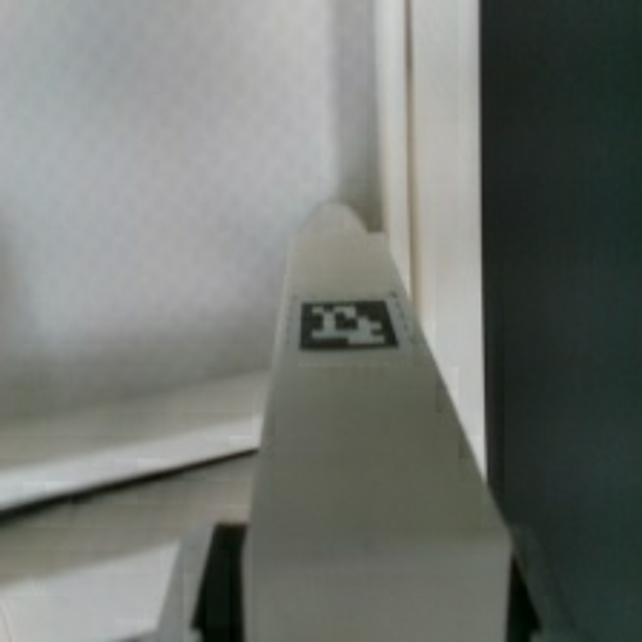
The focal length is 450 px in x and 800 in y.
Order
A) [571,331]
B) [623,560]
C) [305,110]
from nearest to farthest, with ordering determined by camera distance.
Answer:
1. [305,110]
2. [571,331]
3. [623,560]

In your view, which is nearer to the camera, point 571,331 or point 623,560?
point 571,331

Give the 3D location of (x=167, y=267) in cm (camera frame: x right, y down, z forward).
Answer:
(-6.2, -1.1, 17.8)

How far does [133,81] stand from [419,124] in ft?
0.340

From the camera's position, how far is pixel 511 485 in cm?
20.1

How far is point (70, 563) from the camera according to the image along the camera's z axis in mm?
177

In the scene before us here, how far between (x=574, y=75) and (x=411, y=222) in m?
0.076

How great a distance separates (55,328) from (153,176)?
5.4 cm

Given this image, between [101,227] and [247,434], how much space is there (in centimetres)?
7.2

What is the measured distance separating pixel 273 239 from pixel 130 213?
0.180 feet

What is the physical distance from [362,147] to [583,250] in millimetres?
93

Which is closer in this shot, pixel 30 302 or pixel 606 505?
pixel 30 302

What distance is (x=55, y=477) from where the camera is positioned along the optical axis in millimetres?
170

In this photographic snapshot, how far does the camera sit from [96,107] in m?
0.167

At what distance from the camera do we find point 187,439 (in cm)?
17.0

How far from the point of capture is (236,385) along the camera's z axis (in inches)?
7.19

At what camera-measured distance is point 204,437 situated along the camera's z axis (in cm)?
17.0

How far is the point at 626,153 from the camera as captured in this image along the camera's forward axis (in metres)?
0.177

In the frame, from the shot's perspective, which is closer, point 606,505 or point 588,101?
point 588,101

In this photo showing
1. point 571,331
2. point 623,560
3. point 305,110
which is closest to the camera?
point 305,110

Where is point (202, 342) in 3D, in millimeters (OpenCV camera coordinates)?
(-50, 6, 184)

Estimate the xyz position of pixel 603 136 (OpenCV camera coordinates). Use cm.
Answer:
(10.7, -3.9, 17.5)

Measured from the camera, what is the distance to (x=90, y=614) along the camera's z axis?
17.6 cm
